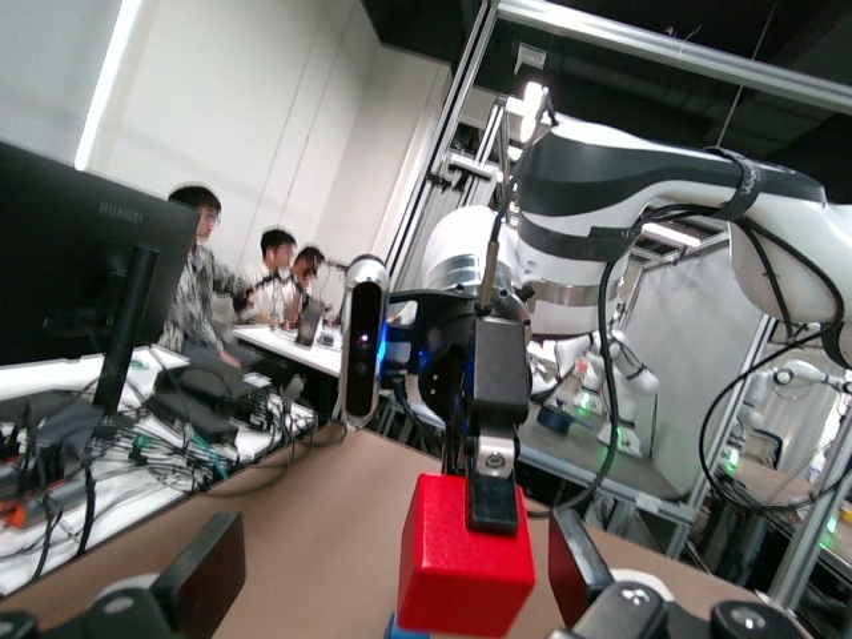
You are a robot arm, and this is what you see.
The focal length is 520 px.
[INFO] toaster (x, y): not in this picture
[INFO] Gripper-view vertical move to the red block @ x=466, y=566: down
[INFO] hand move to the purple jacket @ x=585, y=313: not in the image
